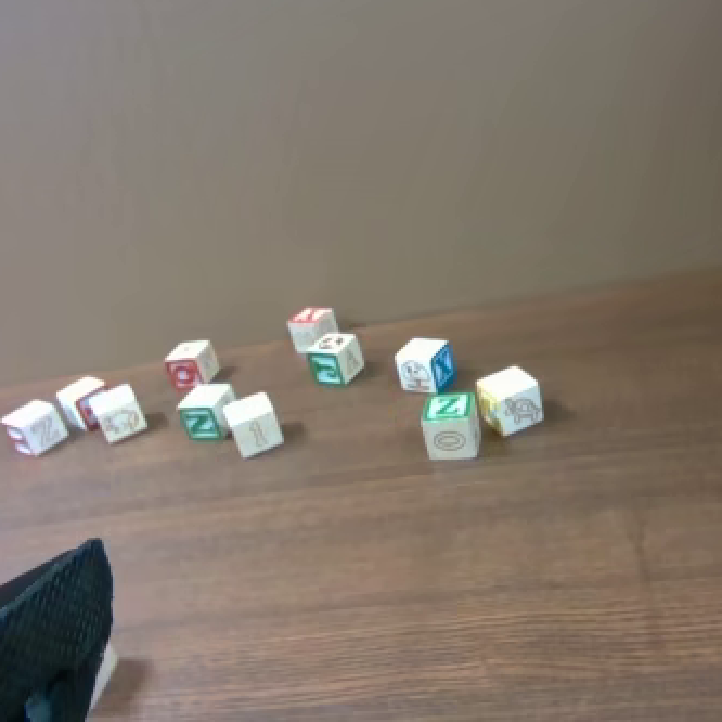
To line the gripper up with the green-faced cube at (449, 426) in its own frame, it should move 0.2 cm left and 16.1 cm down.
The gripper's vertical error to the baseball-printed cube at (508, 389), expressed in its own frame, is 14.8 cm down.
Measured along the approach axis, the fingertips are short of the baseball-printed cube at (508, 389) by 31.9 cm.
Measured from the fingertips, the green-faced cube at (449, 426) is 33.6 cm away.
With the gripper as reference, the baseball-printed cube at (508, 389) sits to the right.
